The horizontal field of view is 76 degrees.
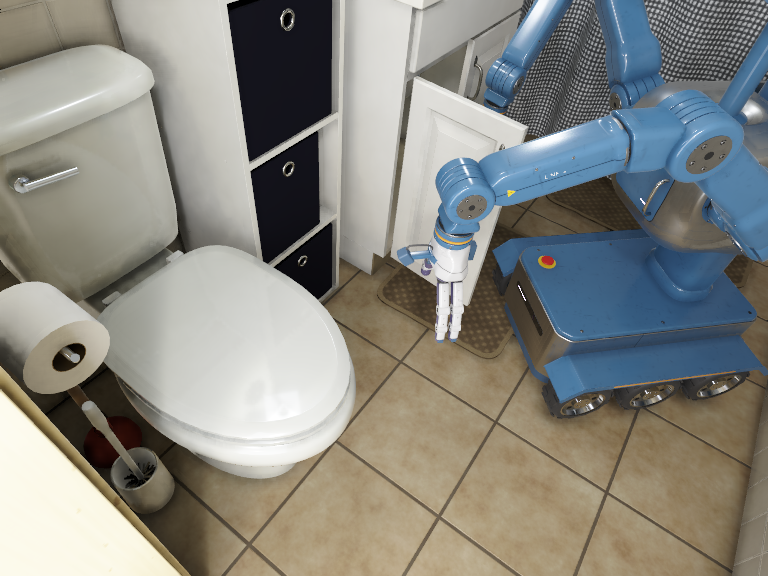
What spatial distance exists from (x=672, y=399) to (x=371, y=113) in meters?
1.143

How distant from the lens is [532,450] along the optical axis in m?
1.263

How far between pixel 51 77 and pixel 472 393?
114.6 cm

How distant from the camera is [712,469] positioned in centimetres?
127.0

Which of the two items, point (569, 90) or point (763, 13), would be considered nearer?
point (763, 13)

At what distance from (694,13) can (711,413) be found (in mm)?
1208

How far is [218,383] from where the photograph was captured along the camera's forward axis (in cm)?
84.1

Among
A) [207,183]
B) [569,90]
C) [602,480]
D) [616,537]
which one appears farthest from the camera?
[569,90]

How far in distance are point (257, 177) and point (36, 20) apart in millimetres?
424

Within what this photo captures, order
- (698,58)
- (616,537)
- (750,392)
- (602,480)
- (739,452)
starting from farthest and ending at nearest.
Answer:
(698,58)
(750,392)
(739,452)
(602,480)
(616,537)

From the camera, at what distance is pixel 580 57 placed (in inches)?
70.60

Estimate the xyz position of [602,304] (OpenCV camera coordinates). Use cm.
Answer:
(55.4, 4.2, 125.6)

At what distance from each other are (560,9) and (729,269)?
123.7 centimetres

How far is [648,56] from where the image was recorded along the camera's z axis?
1.084m

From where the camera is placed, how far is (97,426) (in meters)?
0.860

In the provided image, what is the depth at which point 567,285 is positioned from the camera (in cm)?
129.2

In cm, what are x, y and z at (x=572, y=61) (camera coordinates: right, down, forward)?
(71.7, -86.1, 188.2)

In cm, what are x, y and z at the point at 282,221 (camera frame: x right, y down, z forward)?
(-23.7, -15.5, 115.4)

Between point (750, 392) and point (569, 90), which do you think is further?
point (569, 90)

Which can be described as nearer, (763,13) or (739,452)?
(739,452)

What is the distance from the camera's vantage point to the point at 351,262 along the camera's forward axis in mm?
1642

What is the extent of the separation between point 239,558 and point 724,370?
1.221 metres

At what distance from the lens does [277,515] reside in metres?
1.110
